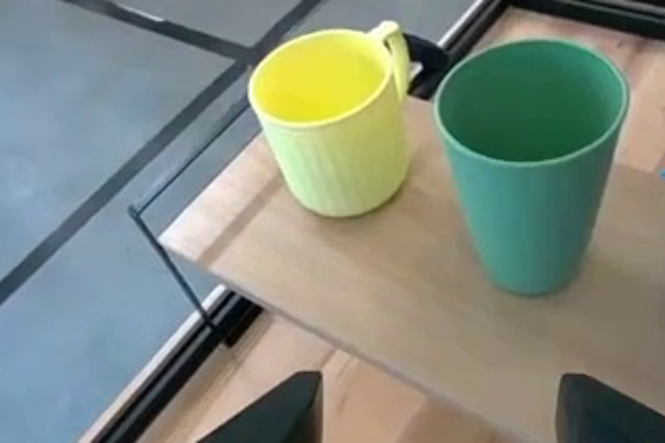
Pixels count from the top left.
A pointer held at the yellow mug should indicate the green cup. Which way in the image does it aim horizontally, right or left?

right

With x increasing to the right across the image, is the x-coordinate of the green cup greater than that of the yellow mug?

yes

